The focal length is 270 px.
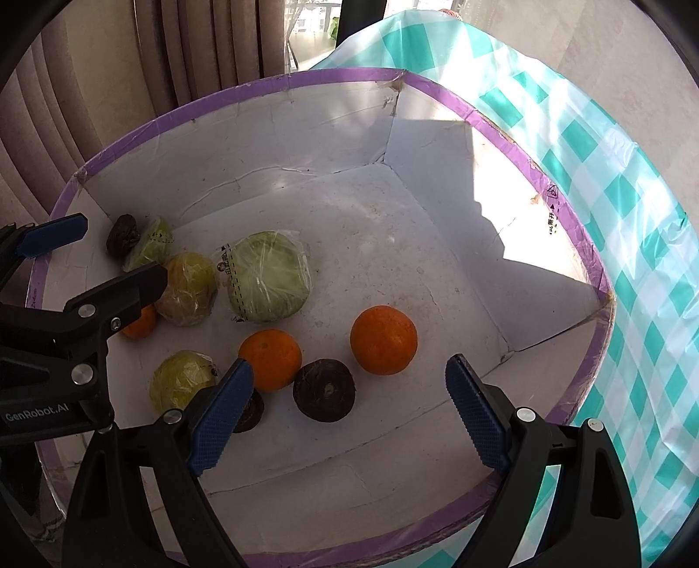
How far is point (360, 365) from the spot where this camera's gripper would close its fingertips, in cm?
6.5

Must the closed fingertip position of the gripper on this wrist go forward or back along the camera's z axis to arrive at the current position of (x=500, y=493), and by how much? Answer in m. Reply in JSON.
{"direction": "back", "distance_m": 0.088}

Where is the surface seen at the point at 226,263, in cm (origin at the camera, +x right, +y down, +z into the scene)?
(-8.5, -1.8, 16.8)

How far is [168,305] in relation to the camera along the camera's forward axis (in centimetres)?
17.0

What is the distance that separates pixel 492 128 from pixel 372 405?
0.221 metres

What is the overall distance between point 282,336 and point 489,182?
0.622 ft

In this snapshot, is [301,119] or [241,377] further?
[301,119]

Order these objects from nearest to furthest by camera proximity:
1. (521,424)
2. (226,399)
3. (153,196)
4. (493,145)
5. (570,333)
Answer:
1. (521,424)
2. (226,399)
3. (570,333)
4. (493,145)
5. (153,196)

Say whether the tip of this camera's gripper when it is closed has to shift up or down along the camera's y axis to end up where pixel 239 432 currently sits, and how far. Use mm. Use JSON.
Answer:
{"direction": "down", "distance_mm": 62}

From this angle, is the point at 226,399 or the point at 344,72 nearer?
the point at 226,399

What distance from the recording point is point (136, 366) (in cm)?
16.6

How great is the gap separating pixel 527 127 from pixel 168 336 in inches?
18.87

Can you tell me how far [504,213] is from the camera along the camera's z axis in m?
0.175

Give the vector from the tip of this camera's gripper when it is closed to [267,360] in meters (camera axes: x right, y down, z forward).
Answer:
(-0.053, 0.007, 0.028)

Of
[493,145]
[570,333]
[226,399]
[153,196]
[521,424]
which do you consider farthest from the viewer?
[153,196]

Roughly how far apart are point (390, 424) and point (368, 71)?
0.281 m

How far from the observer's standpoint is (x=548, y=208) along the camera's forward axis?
13.9cm

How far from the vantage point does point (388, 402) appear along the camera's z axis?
0.181 m

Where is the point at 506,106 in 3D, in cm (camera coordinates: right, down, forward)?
(21.0, -24.9, 25.9)

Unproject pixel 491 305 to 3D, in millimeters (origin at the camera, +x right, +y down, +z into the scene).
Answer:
(121, 13, 211)

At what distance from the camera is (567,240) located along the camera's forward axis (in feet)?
0.429

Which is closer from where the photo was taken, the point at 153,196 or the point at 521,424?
the point at 521,424

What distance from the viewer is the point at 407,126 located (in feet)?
0.723

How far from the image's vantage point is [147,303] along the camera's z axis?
0.098 metres

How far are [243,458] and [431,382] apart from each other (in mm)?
150

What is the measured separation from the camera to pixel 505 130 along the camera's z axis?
246mm

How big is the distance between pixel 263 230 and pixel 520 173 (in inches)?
8.63
